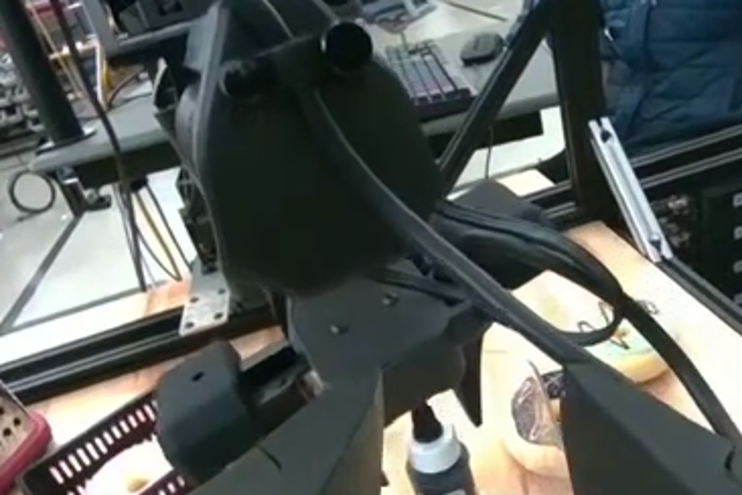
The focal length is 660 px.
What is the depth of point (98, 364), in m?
0.649
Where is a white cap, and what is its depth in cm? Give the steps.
Pixel: (432, 457)
Opposite edges: (413, 464), (457, 440)
Size in the image = √((457 - 413)² + (464 - 440)²) = 50 px
True size ≈ 2.5 cm
Depth = focal length · true size / size in the image = 660 · 2.5 / 50 = 33.0 cm
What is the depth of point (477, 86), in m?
0.971
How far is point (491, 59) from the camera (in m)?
1.111
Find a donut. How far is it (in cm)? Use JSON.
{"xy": [138, 467], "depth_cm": 47.5}
